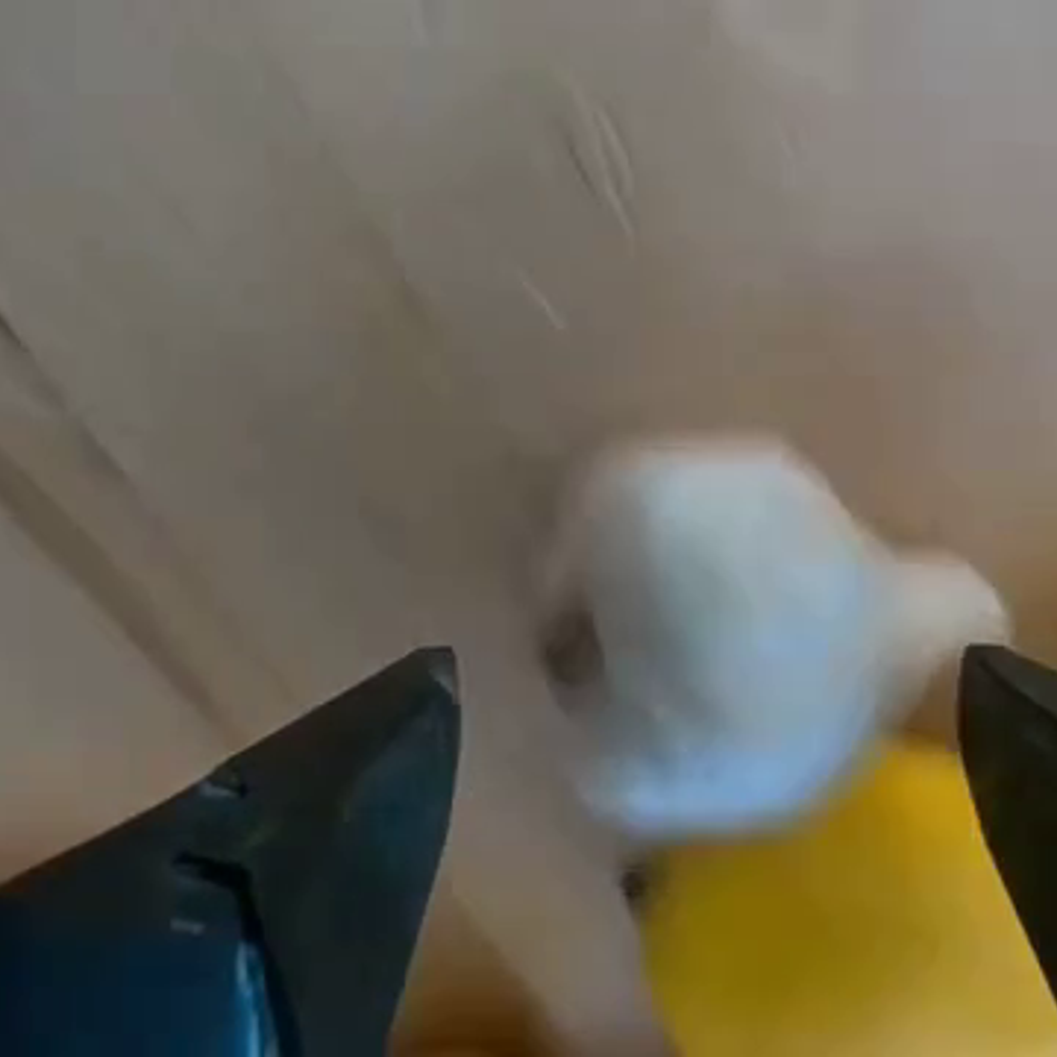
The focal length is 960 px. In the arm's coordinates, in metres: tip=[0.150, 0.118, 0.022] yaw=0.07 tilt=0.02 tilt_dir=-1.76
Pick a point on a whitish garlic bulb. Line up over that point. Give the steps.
Whitish garlic bulb: pixel (726, 635)
Going straight down, the gripper lands at: (732, 686)
Error right in the picture ≈ -0.001 m
Error up in the picture ≈ 0.010 m
Picture right, in the arm's axes = (cos(yaw), sin(yaw)) = (cos(0.07), sin(0.07)) = (0.998, 0.070)
Picture up, in the arm's axes = (-sin(yaw), cos(yaw)) = (-0.070, 0.998)
Move = error right × picture right + error up × picture up = -0.001 × (0.998, 0.070) + 0.010 × (-0.070, 0.998) = (-0.002, 0.010) m
Goal = tip + move = (0.150, 0.118) + (-0.002, 0.010) = (0.148, 0.128) m
Length of the move = √((-0.002)² + 0.010²) = 0.010 m
Lined up to begin with (within 0.02 m)? 0.010 < 0.02, so yes
